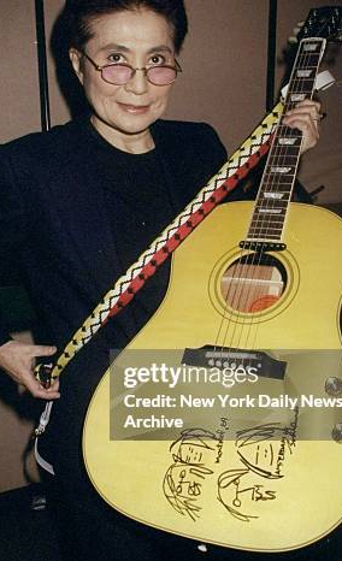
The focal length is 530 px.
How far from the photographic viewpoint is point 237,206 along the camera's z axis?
1.30 m

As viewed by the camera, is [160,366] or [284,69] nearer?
[160,366]

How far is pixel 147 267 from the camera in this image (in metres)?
1.20

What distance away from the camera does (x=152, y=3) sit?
4.02 ft

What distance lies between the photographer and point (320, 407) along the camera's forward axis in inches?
37.2

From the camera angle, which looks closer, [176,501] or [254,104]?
[176,501]

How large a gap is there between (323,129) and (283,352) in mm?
1933

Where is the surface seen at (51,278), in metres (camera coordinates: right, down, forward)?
(-0.31, 0.00, 1.35)

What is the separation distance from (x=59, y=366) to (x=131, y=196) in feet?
1.54

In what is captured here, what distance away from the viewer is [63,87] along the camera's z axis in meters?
1.92

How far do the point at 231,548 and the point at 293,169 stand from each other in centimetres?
83

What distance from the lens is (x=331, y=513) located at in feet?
2.78

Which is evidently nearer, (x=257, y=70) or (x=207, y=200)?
(x=207, y=200)

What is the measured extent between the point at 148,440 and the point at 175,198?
680 millimetres

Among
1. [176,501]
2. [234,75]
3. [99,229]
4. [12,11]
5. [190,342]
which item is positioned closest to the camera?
[176,501]

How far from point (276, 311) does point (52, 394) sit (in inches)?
22.9

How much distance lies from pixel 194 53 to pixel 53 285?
1308 mm

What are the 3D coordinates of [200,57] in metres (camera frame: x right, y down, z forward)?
(0.12, -0.93, 2.17)

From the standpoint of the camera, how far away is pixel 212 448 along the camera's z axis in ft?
3.12

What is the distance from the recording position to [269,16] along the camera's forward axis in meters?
2.28

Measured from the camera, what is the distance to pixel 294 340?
1.02m

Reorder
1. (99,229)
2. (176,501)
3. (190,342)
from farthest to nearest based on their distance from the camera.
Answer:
(99,229) > (190,342) > (176,501)

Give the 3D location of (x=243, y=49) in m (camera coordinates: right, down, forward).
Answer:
(0.32, -1.00, 2.26)
